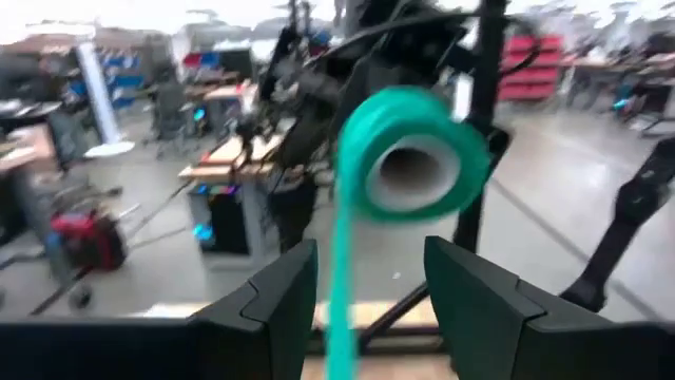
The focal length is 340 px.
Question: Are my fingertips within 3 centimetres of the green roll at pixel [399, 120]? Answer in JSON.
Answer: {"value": false}

